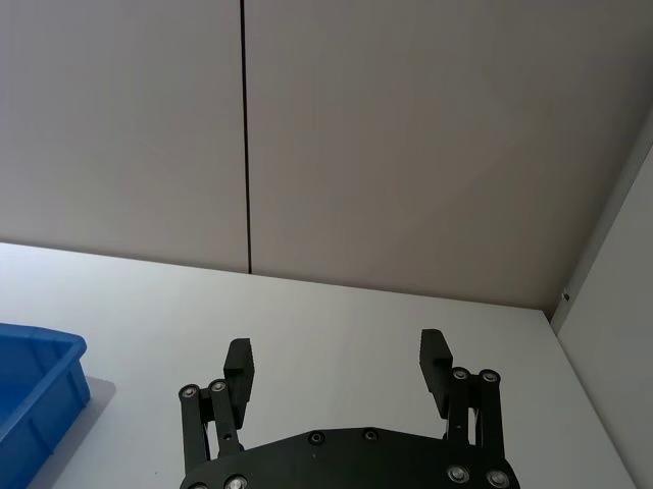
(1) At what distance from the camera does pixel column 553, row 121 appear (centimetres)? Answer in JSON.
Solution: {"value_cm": 44.0}
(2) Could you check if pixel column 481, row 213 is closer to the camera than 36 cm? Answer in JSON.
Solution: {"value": false}
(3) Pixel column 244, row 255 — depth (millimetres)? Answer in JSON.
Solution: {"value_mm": 586}
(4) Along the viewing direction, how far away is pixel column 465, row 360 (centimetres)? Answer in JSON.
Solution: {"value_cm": 48.1}
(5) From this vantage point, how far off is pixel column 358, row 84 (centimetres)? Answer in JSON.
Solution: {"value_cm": 44.6}
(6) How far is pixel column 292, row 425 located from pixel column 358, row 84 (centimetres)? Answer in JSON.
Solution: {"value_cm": 36.7}
